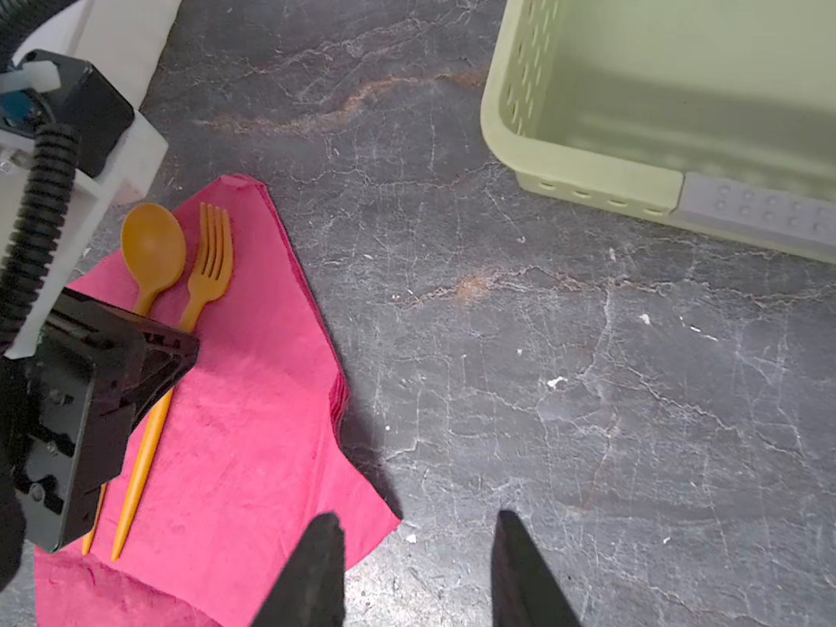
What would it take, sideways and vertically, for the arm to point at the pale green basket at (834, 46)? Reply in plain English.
Lining the jaws up with the pale green basket requires a translation of 7.3 inches to the right and 2.4 inches up.
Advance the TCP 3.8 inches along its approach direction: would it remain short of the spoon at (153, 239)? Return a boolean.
true
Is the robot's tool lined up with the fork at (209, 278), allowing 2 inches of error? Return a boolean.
false
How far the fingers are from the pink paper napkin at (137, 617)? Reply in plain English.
Measured at the fingertips, my distance to the pink paper napkin is 9.5 inches.
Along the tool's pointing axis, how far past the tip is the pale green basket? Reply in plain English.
The gripper's remaining advance to be level with the pale green basket is 6.9 inches.
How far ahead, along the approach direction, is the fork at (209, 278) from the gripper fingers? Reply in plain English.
For the fingertips to be even with the fork at (209, 278), the arm must advance 7.2 inches.
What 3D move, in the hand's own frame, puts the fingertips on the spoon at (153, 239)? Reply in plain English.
The TCP reaches the spoon at (153, 239) after a tool-frame translation of 5.3 inches to the left, 1.2 inches down and 7.4 inches forward.
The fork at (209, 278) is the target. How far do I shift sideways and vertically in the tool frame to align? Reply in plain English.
In gripper coordinates, pointing the fingers straight at the fork at (209, 278) calls for a shift of 4.2 inches to the left and 1.9 inches down.
